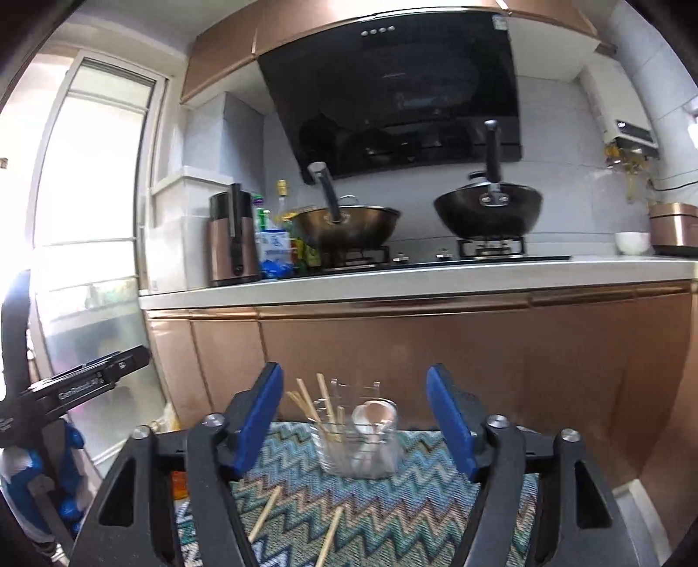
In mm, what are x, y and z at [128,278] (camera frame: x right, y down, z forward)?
(-950, -80, 823)

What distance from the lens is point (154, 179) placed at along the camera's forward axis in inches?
34.03

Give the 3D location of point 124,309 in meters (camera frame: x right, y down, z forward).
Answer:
(-0.954, 0.049, 0.802)

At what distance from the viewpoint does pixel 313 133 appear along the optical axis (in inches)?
34.21

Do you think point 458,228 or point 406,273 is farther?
point 458,228

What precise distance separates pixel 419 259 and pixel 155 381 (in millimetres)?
1270

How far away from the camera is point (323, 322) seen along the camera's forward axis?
531 mm

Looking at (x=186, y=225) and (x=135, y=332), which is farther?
(x=135, y=332)

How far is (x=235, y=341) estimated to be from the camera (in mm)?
611

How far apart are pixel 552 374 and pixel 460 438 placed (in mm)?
512

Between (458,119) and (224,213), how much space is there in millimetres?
820

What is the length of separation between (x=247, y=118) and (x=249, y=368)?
1090mm

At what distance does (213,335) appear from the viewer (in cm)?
63.4

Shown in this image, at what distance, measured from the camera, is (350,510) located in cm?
31.6

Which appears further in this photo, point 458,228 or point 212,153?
point 212,153

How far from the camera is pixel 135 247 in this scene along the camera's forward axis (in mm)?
842

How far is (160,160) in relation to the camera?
85.0 centimetres
